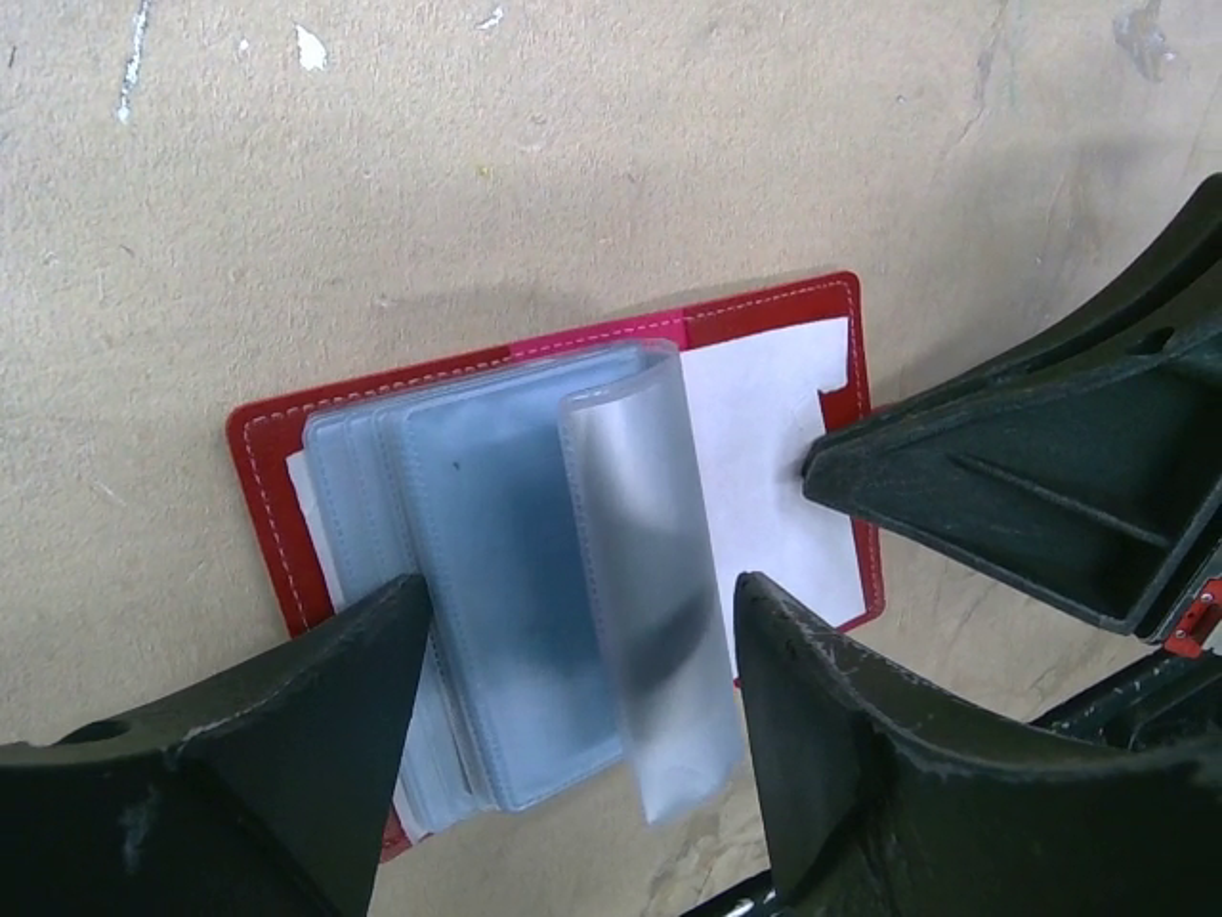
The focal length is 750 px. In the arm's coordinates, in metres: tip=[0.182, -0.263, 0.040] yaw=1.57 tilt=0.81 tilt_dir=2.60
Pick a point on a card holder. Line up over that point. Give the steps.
Card holder: pixel (537, 486)
Where the gripper would land: (579, 589)
Gap right in the image ≈ -0.005 m
Gap up in the image ≈ 0.020 m
Image right, in the arm's axes = (cos(yaw), sin(yaw)) = (cos(1.57), sin(1.57)) = (0.001, 1.000)
Image up, in the arm's axes = (-sin(yaw), cos(yaw)) = (-1.000, 0.001)
Move = gap right · image right + gap up · image up = -0.005 · (0.001, 1.000) + 0.020 · (-1.000, 0.001) = (-0.020, -0.005) m
Target = tip + move = (0.182, -0.263) + (-0.020, -0.005) = (0.162, -0.268) m
Distance to move = √((-0.020)² + (-0.005)²) = 0.021 m
Lined up to begin with (within 0.02 m)? 0.021 ≥ 0.02, so no
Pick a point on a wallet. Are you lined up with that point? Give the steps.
Wallet: pixel (625, 411)
Where the gripper would land: (579, 589)
Gap right in the image ≈ 0.005 m
Gap up in the image ≈ 0.036 m
Image right, in the arm's axes = (cos(yaw), sin(yaw)) = (cos(1.57), sin(1.57)) = (0.001, 1.000)
Image up, in the arm's axes = (-sin(yaw), cos(yaw)) = (-1.000, 0.001)
Move = gap right · image right + gap up · image up = 0.005 · (0.001, 1.000) + 0.036 · (-1.000, 0.001) = (-0.036, 0.005) m
Target = tip + move = (0.182, -0.263) + (-0.036, 0.005) = (0.146, -0.258) m
Distance to move = √((-0.036)² + 0.005²) = 0.036 m
Lined up (within 0.02 m)? 0.036 ≥ 0.02, so no
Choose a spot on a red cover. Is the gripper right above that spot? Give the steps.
Red cover: pixel (264, 428)
Where the gripper would land: (579, 589)
Gap right in the image ≈ -0.053 m
Gap up in the image ≈ 0.032 m
Image right, in the arm's axes = (cos(yaw), sin(yaw)) = (cos(1.57), sin(1.57)) = (0.001, 1.000)
Image up, in the arm's axes = (-sin(yaw), cos(yaw)) = (-1.000, 0.001)
Move = gap right · image right + gap up · image up = -0.053 · (0.001, 1.000) + 0.032 · (-1.000, 0.001) = (-0.032, -0.053) m
Target = tip + move = (0.182, -0.263) + (-0.032, -0.053) = (0.150, -0.316) m
Distance to move = √((-0.032)² + (-0.053)²) = 0.062 m
Lined up (within 0.02 m)? 0.062 ≥ 0.02, so no
